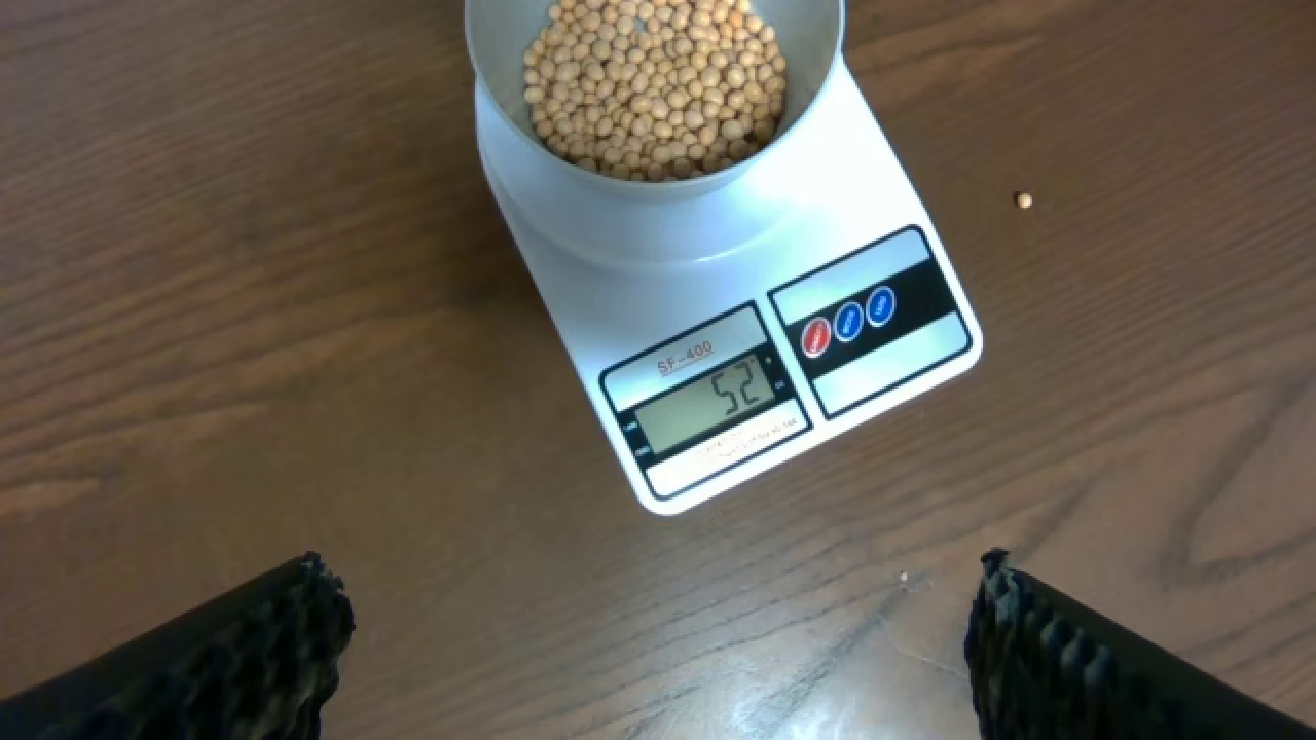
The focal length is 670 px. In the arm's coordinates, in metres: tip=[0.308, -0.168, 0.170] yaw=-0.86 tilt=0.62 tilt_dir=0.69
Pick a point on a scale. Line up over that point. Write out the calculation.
Scale: pixel (700, 463)
Going straight down, the gripper lands at: (655, 525)
Offset right in the image: about 0.016 m
Offset up in the image: about 0.025 m
Image right, in the arm's axes = (cos(yaw), sin(yaw)) = (cos(-0.86), sin(-0.86)) = (0.652, -0.758)
Image up, in the arm's axes = (-sin(yaw), cos(yaw)) = (0.758, 0.652)
Move = offset right * image right + offset up * image up = 0.016 * (0.652, -0.758) + 0.025 * (0.758, 0.652) = (0.029, 0.004) m
Target = tip + move = (0.308, -0.168) + (0.029, 0.004) = (0.337, -0.164) m
Distance to move = sqrt(0.029^2 + 0.004^2) = 0.029 m
Lined up before the move (within 0.02 m)? 0.029 >= 0.02, so no
